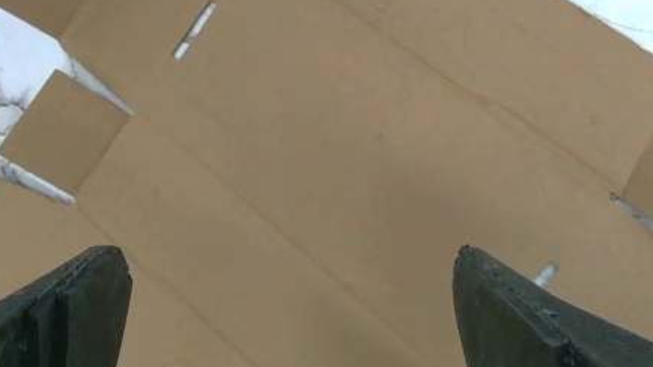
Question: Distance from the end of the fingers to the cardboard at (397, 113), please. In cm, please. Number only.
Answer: 12.4

